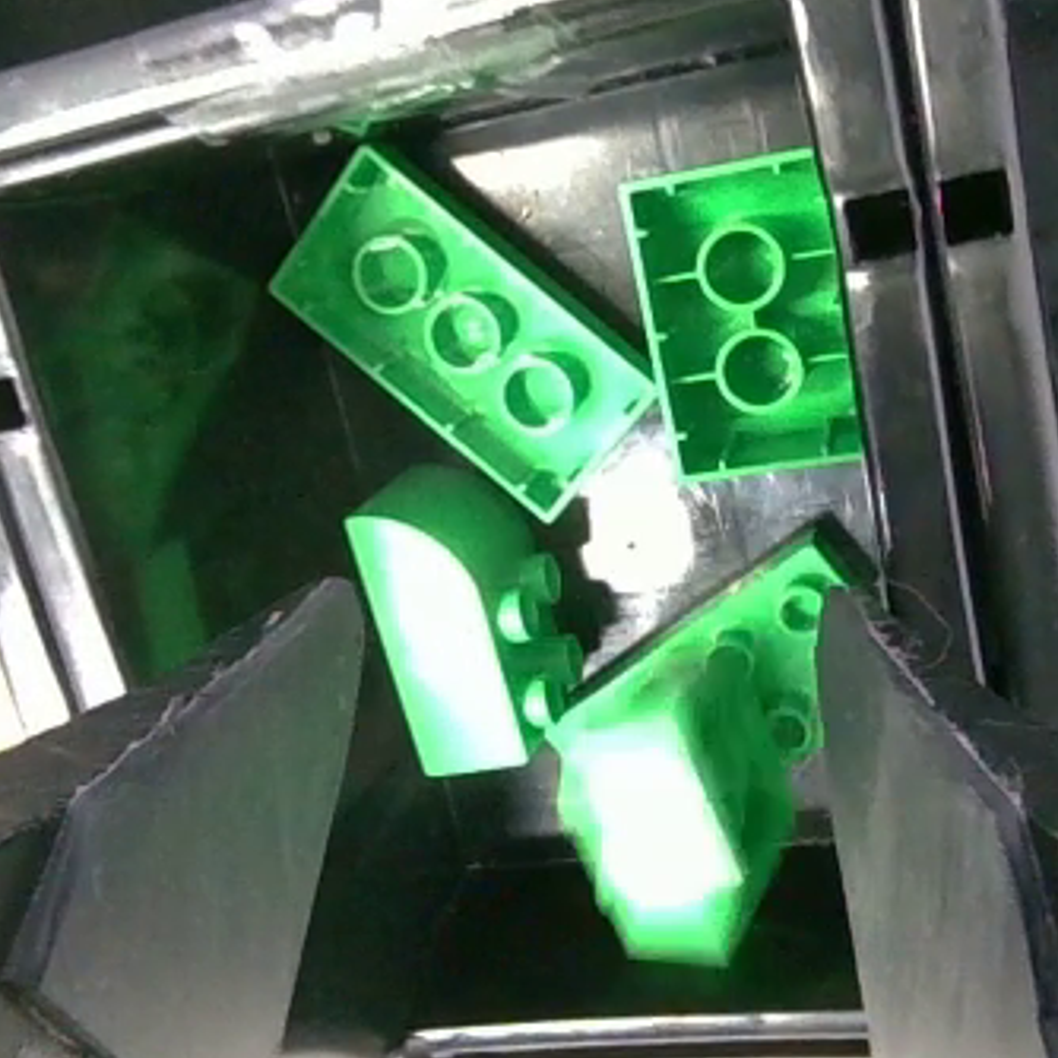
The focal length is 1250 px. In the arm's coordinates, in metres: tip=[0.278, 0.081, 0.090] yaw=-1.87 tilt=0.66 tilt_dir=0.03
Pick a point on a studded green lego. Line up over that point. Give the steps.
Studded green lego: pixel (457, 578)
Spot straight below the gripper: (705, 464)
Gap right in the image ≈ -0.035 m
Gap up in the image ≈ -0.013 m
Image right, in the arm's axes = (cos(yaw), sin(yaw)) = (cos(-1.87), sin(-1.87)) = (-0.295, -0.956)
Image up, in the arm's axes = (-sin(yaw), cos(yaw)) = (0.956, -0.295)
Move = gap right × image right + gap up × image up = -0.035 × (-0.295, -0.956) + (-0.013) × (0.956, -0.295) = (-0.002, 0.037) m
Goal = tip + move = (0.278, 0.081) + (-0.002, 0.037) = (0.276, 0.118) m
Length of the move = √((-0.002)² + 0.037²) = 0.037 m
Already lined up (within 0.02 m)? 0.037 ≥ 0.02, so no
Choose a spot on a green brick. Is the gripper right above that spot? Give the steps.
Green brick: pixel (394, 270)
Spot straight below the gripper: (705, 464)
Gap right in the image ≈ -0.051 m
Gap up in the image ≈ 0.034 m
Image right, in the arm's axes = (cos(yaw), sin(yaw)) = (cos(-1.87), sin(-1.87)) = (-0.295, -0.956)
Image up, in the arm's axes = (-sin(yaw), cos(yaw)) = (0.956, -0.295)
Move = gap right × image right + gap up × image up = -0.051 × (-0.295, -0.956) + 0.034 × (0.956, -0.295) = (0.048, 0.039) m
Goal = tip + move = (0.278, 0.081) + (0.048, 0.039) = (0.326, 0.120) m
Length of the move = √(0.048² + 0.039²) = 0.062 m
Lined up (within 0.02 m)? 0.062 ≥ 0.02, so no
